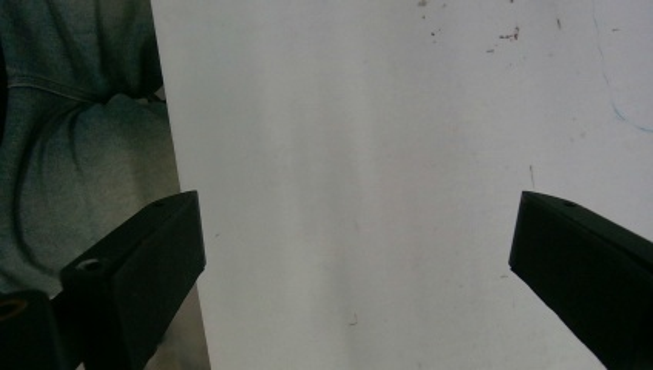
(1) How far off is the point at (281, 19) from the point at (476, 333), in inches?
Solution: 9.8 inches
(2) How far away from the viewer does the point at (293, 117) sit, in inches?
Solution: 8.9 inches
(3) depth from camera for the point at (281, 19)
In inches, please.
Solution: 8.9 inches
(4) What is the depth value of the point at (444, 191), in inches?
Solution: 8.8 inches
